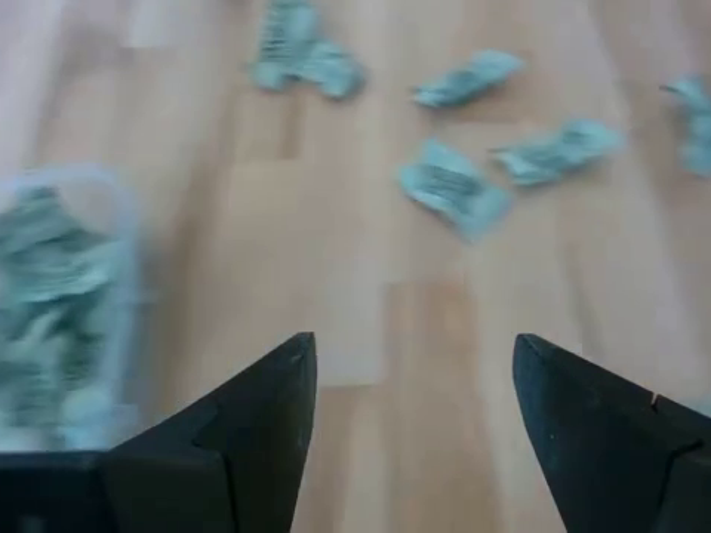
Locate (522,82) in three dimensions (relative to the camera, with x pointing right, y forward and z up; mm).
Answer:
(95, 268, 105)

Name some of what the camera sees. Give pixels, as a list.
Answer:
- clear shallow tub [28,302]

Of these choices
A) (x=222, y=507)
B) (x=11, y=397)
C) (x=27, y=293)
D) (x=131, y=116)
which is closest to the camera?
(x=222, y=507)

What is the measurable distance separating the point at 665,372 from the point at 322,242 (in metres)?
0.164

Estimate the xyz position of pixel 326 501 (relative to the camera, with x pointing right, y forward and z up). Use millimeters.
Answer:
(-12, 192, -95)

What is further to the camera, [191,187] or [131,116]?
[131,116]

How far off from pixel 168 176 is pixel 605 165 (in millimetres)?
237

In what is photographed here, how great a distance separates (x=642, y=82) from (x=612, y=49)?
2.8 centimetres

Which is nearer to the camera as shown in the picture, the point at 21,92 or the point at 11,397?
the point at 11,397

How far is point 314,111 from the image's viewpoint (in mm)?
282

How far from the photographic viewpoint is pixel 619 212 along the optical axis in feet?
0.739

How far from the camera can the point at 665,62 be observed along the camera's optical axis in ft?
0.849

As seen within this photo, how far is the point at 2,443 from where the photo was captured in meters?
0.184

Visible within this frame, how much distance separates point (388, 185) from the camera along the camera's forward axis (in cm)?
25.2

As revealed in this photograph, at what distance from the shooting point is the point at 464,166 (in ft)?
0.800

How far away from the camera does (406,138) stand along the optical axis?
0.263 metres

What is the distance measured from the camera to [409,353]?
0.213m

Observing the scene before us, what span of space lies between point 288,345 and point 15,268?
17.4 centimetres
